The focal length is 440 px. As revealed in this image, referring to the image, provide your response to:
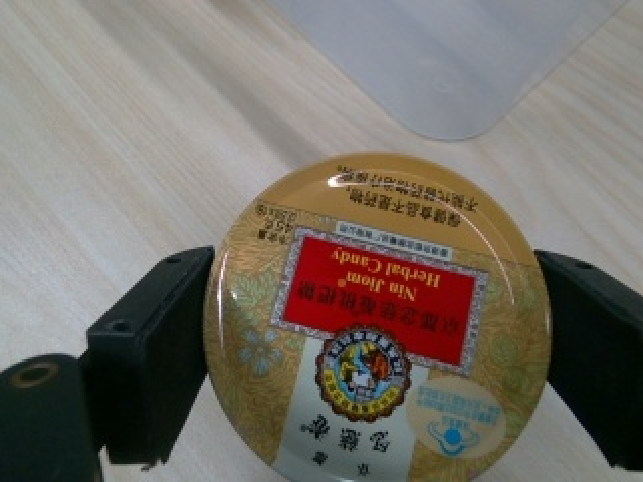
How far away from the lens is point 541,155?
0.179 m

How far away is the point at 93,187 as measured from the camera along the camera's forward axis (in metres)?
0.174

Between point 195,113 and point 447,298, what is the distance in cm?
14.5

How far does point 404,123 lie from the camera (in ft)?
0.598

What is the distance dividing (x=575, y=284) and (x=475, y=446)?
0.110ft

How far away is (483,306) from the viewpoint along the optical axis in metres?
0.075

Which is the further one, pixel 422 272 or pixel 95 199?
pixel 95 199

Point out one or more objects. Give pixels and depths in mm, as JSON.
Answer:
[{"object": "round candy tin", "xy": [380, 322], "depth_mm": 75}]

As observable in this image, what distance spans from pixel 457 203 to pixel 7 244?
0.170 meters

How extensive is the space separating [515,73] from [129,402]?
0.640ft

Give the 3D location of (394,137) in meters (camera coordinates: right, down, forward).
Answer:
(0.030, -0.043, 0.181)

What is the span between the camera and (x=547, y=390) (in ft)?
0.506

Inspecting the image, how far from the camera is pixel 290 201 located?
0.079 meters

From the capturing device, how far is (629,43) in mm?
195

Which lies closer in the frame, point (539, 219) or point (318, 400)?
point (318, 400)

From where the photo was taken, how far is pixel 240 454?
0.148 meters

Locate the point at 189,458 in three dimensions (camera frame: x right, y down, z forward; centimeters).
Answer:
(-4.4, 7.4, 14.8)
